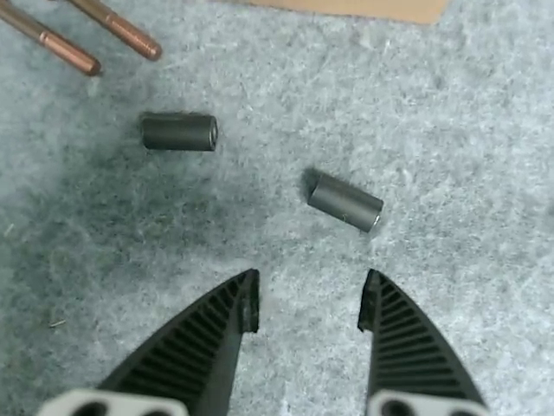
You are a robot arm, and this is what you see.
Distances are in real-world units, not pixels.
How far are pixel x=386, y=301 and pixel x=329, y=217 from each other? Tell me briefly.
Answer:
Straight-line distance, pixel x=386, y=301 to pixel x=329, y=217: 8.8 cm.
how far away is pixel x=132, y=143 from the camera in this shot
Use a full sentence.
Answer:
Seen from the camera, pixel x=132, y=143 lies at a depth of 20.2 cm.
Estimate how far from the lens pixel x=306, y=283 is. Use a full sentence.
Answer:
In this image, the depth of pixel x=306, y=283 is roughly 19.2 cm.
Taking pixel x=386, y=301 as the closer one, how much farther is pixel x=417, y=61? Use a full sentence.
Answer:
Behind pixel x=386, y=301, at a greater camera distance, sits pixel x=417, y=61, by 10.2 cm.
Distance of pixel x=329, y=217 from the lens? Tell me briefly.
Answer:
Measured from the camera, pixel x=329, y=217 is 19.9 cm away.
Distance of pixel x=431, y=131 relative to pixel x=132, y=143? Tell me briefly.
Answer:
The distance from pixel x=132, y=143 to pixel x=431, y=131 is 15.7 cm.
